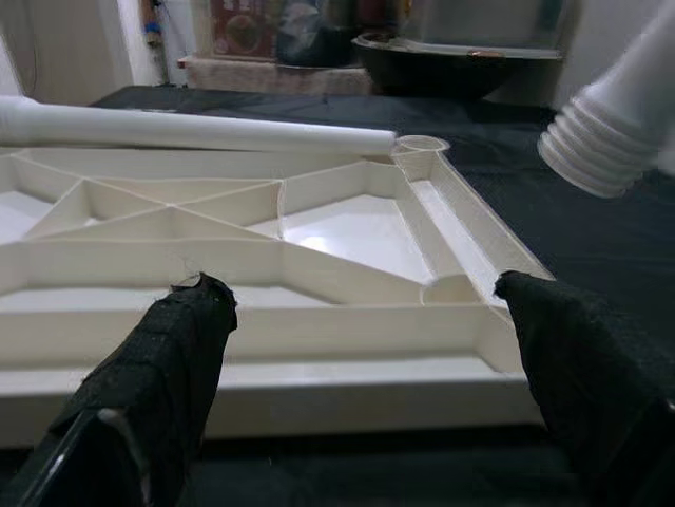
Q: Compute the depth of the point at column 264, row 480 in camera coordinates. No need to be exact. Tell me briefly.
A: Around 14cm.
Q: What's the z-distance of the tabletop at pixel column 315, row 349 from the camera? No need to be exact. Tell me briefly.
A: It's 17cm away.
Q: Estimate the distance that separates the point at column 455, row 322 and the tabletop at pixel column 315, row 349. No need to be exact. Tell me briefly.
A: About 6cm apart.
Q: Quick one: depth of the point at column 156, row 455? No need to be exact. Tell me briefly.
A: About 6cm from the camera.
